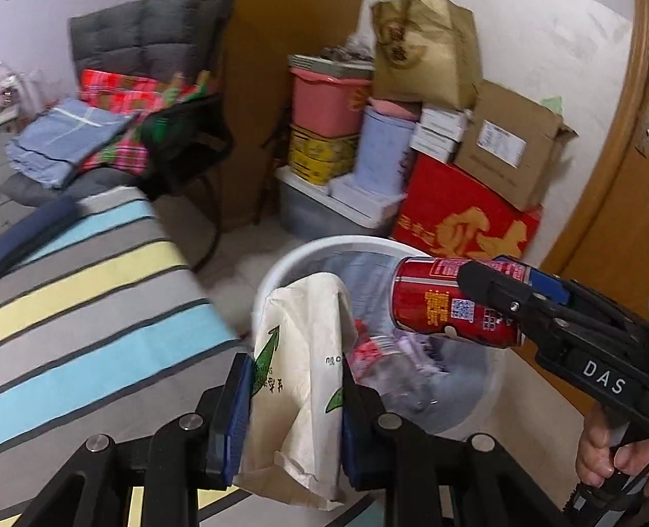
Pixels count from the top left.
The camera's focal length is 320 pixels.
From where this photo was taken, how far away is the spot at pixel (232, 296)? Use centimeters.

91.5 cm

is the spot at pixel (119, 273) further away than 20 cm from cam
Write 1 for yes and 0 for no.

1

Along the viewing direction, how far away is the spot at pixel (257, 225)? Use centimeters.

118.4 cm

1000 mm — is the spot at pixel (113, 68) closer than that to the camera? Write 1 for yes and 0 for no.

1

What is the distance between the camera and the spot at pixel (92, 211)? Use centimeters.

31.4 cm

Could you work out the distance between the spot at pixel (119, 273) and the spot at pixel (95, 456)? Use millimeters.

250 mm

